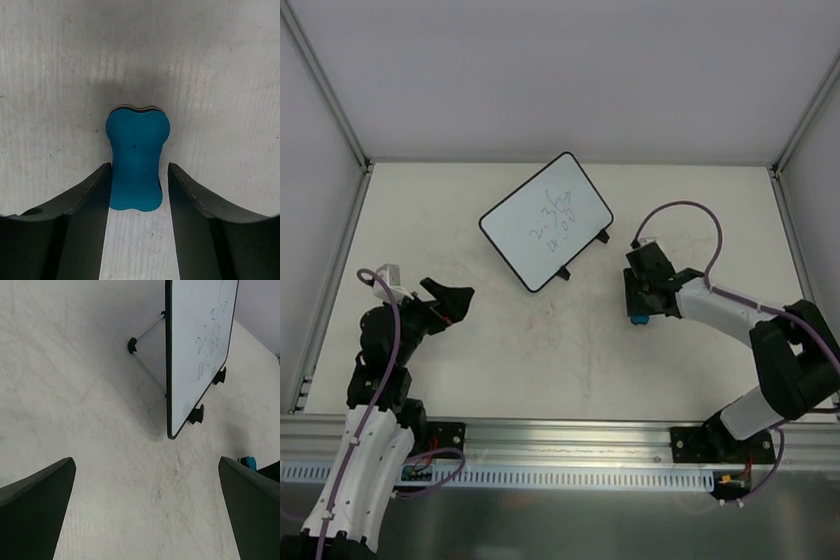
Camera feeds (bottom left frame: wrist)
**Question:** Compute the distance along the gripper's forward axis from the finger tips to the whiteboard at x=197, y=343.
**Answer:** 0.225 m

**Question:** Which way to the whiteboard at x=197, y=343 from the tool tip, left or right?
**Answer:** Right

